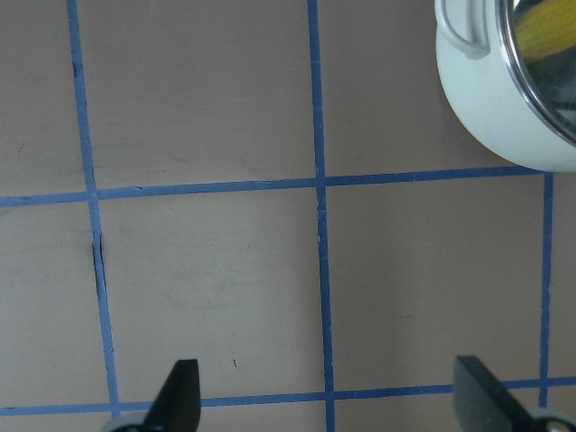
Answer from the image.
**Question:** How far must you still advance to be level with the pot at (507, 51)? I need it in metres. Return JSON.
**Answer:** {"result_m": 0.145}

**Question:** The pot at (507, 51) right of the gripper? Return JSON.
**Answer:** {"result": true}

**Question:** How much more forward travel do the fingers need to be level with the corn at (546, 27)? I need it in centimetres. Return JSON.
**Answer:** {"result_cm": 19.3}

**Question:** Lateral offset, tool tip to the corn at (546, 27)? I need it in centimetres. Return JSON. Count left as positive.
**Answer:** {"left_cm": -19.4}

